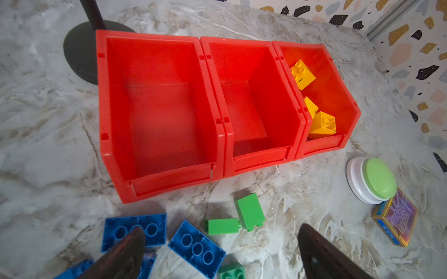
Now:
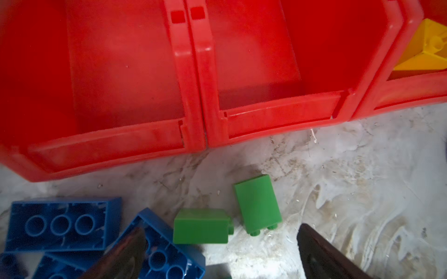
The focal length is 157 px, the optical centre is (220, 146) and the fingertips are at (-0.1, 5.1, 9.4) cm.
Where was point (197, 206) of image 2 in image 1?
[214, 216]
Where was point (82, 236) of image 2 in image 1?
[150, 237]
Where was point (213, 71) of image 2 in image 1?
[232, 142]
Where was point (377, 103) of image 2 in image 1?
[305, 151]
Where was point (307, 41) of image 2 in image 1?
[268, 118]
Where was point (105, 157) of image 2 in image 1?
[167, 185]
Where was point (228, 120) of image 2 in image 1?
[235, 162]
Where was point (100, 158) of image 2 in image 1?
[165, 186]
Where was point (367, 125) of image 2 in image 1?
[304, 162]
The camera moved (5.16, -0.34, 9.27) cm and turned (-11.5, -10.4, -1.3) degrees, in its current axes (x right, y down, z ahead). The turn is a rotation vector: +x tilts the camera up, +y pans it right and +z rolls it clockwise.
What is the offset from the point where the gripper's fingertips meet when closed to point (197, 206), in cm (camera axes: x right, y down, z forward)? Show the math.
Same point in image 1: (214, 216)
Lens distortion: small
Without the rotation = (214, 216) rotated by (11.5, 10.4, 1.3) degrees = (241, 181)
Parallax in x = 241 − 197 = 44 px
Pixels from centre = 241 − 220 = 21 px
Depth = (focal length × move right − pixels from centre × move ahead) ÷ parallax = (157 × 5.16 − 21 × 9.27) ÷ 44 = (810.12 − 194.67) ÷ 44 = 615.45 ÷ 44 = 14.0 cm
Right of the camera ≈ -2.0 cm
Down from the camera ≈ 5.0 cm
From the fingertips = (right, down, depth) − fingertips = (-2.0, 5.0, 14.0) − (-0.1, 5.1, 9.4) = (-1.9, -0.1, 4.6) cm
Between the fingers? no
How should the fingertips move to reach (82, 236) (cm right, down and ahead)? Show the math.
Same point in image 1: (150, 237)
Lens distortion: small
Without the rotation = (150, 237) rotated by (11.5, 10.4, 1.3) degrees = (185, 194)
Parallax in x = 185 − 82 = 103 px
Pixels from centre = 185 − 220 = -35 px
Depth = (focal length × move right − pixels from centre × move ahead) ÷ parallax = (157 × 5.16 − (-35) × 9.27) ÷ 103 = (810.12 − (-324.45)) ÷ 103 = 1134.57 ÷ 103 = 11.0 cm
Right of the camera ≈ -9.7 cm
Down from the camera ≈ 5.9 cm
From the fingertips = (right, down, depth) − fingertips = (-9.7, 5.9, 11.0) − (-0.1, 5.1, 9.4) = (-9.6, 0.8, 1.6) cm
Between the fingers? no
